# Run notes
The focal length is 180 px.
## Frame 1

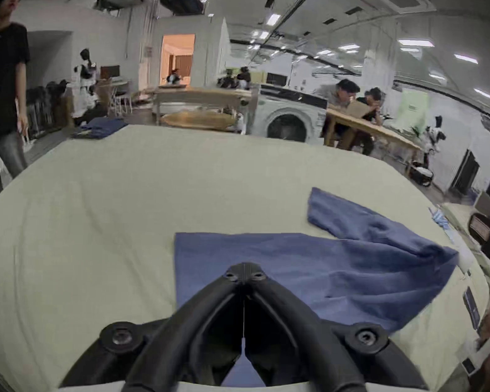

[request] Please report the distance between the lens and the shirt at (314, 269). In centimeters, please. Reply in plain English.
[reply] The shirt at (314, 269) sits about 29 cm away.
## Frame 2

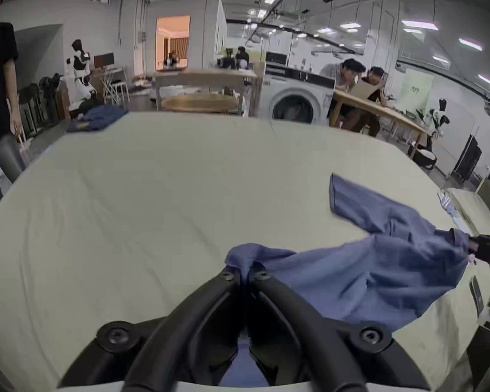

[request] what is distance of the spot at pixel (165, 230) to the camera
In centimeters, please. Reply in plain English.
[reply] Depth: 29 cm.
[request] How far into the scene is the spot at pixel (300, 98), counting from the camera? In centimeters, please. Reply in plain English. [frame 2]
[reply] Depth: 118 cm.
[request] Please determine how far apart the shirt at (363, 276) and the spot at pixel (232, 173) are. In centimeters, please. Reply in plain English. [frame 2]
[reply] 35 cm or so.
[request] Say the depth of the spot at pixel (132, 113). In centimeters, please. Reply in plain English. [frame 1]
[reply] The camera is 318 cm from the spot at pixel (132, 113).
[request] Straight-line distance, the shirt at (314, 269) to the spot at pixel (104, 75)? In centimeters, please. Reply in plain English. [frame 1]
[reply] Straight line: 556 cm.
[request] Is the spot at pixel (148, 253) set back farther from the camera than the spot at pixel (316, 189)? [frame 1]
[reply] no
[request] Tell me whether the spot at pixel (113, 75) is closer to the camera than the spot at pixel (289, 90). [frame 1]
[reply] no
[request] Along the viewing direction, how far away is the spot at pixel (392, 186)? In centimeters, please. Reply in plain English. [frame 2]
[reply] 51 cm, roughly.
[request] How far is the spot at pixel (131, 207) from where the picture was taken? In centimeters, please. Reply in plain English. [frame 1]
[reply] 33 cm, roughly.
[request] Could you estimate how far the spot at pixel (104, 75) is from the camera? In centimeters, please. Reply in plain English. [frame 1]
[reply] The depth is 285 cm.
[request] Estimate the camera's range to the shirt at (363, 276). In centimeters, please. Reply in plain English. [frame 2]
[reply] 21 cm or so.
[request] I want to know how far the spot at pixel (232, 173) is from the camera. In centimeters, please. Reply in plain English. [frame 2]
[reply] The depth is 43 cm.
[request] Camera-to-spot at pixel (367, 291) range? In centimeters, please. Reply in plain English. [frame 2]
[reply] Roughly 19 cm from the viewpoint.
